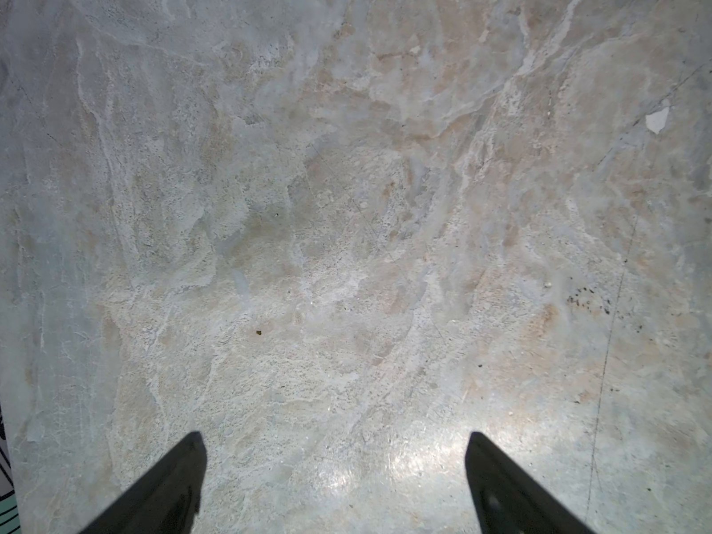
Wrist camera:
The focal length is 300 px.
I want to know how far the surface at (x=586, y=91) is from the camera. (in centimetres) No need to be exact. Estimated at 24 centimetres.
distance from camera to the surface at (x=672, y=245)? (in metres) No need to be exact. Estimated at 0.24 metres.
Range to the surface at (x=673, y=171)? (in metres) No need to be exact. 0.24 metres or so.
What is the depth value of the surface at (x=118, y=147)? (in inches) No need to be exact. The depth is 9 inches.
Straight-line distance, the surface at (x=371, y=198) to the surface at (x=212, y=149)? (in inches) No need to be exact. Best guess: 5 inches.
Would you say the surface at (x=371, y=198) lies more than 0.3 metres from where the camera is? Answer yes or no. no
